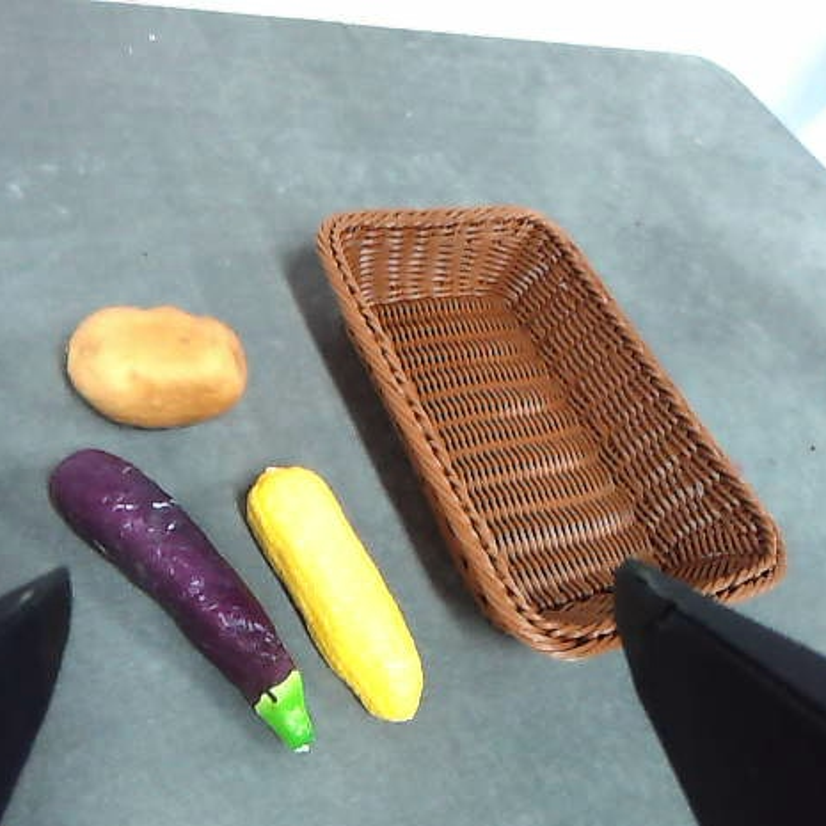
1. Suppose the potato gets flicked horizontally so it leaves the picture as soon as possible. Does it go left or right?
Left
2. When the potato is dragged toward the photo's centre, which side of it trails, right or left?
Left
